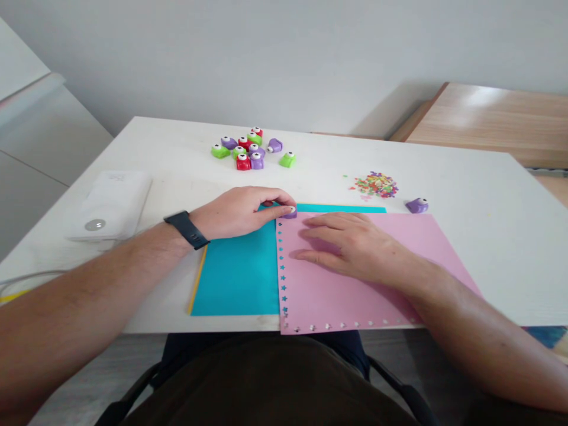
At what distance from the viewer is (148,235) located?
0.604 ft

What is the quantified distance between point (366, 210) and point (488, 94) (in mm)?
913

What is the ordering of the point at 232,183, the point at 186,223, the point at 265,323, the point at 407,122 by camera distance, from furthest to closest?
the point at 407,122, the point at 232,183, the point at 265,323, the point at 186,223

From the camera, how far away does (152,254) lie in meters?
0.174

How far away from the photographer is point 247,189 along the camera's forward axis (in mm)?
229

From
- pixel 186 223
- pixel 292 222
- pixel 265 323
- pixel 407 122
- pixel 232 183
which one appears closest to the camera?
pixel 186 223

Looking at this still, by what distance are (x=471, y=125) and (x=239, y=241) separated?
1165 millimetres

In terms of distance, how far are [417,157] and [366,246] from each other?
1.369 ft

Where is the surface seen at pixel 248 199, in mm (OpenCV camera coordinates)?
(-42, -23, 221)

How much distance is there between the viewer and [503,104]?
2.420ft

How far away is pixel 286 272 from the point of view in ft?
0.844

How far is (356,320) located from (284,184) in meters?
0.291

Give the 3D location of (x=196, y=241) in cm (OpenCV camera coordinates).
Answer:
(-9.5, 4.0, 20.0)

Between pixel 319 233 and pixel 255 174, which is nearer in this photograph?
pixel 319 233

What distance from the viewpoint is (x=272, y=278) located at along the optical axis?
0.249m

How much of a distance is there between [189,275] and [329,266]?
0.183 m

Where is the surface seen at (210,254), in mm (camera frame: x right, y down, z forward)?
(-104, 76, 261)

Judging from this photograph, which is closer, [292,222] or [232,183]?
[292,222]

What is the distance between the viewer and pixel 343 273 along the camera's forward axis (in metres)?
0.233

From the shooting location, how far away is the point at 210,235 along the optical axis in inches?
7.97

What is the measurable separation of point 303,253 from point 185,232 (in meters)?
0.151

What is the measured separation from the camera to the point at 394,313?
248 millimetres

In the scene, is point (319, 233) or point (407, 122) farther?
point (407, 122)
